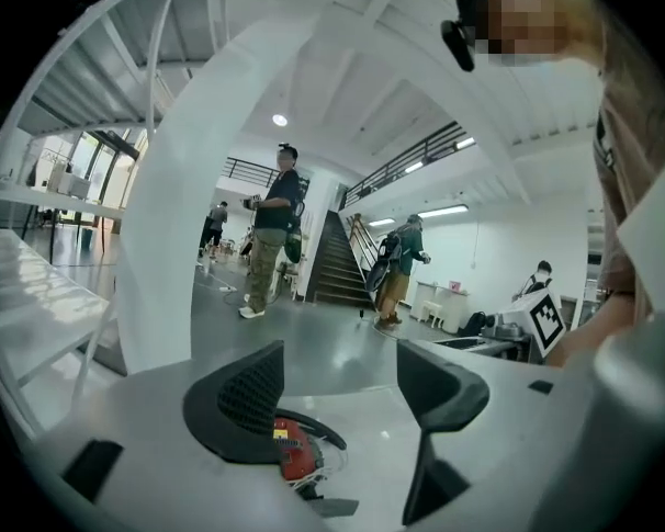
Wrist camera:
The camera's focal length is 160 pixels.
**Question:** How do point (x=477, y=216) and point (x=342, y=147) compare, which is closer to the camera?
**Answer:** point (x=477, y=216)

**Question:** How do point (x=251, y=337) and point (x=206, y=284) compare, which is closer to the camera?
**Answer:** point (x=251, y=337)

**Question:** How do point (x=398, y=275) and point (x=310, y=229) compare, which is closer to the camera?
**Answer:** point (x=398, y=275)

